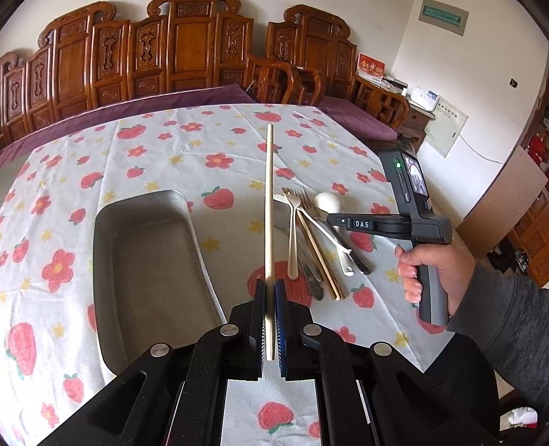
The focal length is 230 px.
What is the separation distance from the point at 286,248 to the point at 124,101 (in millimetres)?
1236

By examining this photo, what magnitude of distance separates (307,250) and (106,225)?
0.900 ft

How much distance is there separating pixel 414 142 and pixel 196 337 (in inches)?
76.43

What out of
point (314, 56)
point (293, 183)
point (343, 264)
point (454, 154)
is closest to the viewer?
point (343, 264)

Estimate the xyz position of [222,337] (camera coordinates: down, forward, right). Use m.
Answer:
(0.040, 0.069, -0.018)

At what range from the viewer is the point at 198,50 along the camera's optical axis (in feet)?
2.99

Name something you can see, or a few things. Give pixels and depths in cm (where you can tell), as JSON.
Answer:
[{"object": "pale wooden chopstick", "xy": [269, 201]}, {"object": "empty metal tray", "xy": [104, 237], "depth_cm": 22.2}]

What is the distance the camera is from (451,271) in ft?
0.61

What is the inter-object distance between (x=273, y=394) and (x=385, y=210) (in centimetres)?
38.1

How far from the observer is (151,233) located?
0.904 feet

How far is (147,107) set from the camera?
0.81 m

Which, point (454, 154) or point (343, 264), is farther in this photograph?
point (454, 154)

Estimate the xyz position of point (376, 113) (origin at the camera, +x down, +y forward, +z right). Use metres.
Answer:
(-0.734, 1.260, 0.677)

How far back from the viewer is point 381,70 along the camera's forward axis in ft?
4.48

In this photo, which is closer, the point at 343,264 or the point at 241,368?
the point at 241,368

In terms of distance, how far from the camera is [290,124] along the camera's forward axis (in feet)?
1.95

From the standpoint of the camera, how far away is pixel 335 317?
25.1 cm

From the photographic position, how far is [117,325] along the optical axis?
7.20 inches
